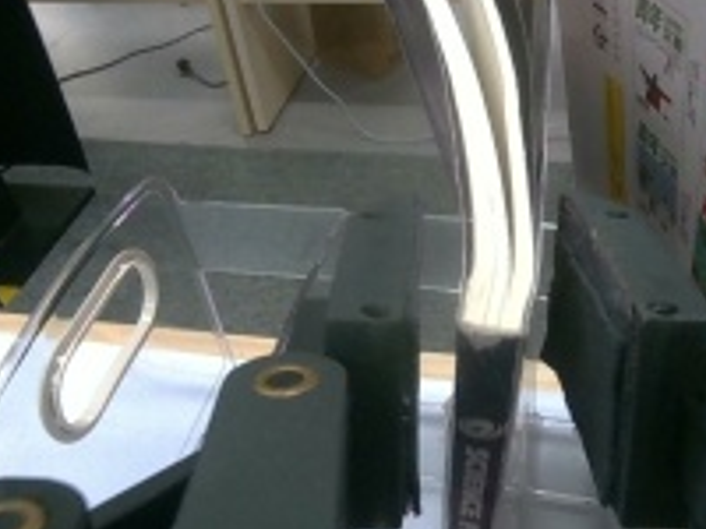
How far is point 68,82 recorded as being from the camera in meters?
2.12

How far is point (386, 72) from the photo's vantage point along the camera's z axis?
6.363 ft

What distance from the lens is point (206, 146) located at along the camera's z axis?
1.79 metres

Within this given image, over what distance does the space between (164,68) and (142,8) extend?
409 mm

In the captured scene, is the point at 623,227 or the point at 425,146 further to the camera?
the point at 425,146

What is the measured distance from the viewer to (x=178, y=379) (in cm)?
42.8

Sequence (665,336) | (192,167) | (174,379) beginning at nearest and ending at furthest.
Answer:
(665,336) < (174,379) < (192,167)

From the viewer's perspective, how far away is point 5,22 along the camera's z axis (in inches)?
53.12

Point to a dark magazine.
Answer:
(485,220)

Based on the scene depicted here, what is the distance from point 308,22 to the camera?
1878 mm

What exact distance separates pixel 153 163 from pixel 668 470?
5.818 ft

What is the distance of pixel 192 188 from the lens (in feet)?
5.51

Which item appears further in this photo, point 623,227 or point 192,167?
point 192,167

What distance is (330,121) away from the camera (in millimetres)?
1807

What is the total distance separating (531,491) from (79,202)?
1.46m

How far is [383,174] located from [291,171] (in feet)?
0.67

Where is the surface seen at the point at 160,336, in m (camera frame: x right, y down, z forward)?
(-0.110, 0.041, 0.461)

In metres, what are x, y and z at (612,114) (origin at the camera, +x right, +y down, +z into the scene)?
(0.072, -0.041, 0.205)
